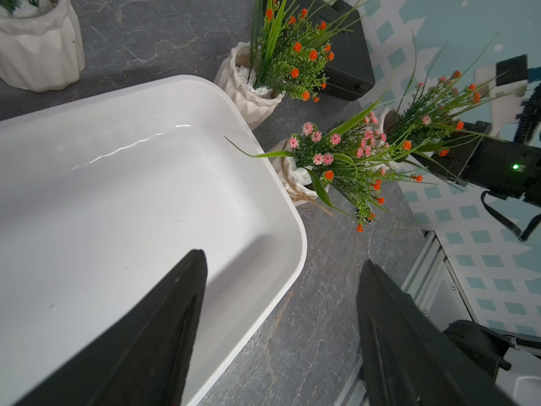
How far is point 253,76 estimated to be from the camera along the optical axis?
0.867 ft

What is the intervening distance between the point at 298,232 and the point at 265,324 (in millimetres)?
128

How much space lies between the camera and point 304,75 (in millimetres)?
242

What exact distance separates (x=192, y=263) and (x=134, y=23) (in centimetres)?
35.5

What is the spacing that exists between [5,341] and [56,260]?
0.199ft

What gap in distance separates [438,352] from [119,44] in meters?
0.380

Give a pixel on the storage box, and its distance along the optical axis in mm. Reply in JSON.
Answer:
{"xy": [66, 193], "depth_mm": 209}

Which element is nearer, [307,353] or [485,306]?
[307,353]

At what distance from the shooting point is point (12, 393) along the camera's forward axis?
153mm

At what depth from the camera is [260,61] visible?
25.1 cm

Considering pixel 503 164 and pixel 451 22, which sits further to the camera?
pixel 451 22

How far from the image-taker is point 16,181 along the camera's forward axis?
18.5cm

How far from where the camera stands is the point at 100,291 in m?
0.202

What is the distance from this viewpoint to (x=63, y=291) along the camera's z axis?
0.186m

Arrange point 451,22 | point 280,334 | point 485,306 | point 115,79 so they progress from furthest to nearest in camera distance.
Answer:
point 485,306, point 451,22, point 280,334, point 115,79

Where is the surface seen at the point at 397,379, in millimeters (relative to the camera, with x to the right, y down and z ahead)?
(38, 50, 73)

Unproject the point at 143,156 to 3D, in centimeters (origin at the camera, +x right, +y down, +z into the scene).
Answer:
(-15.1, -5.2, 25.6)

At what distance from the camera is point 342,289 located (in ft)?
1.270
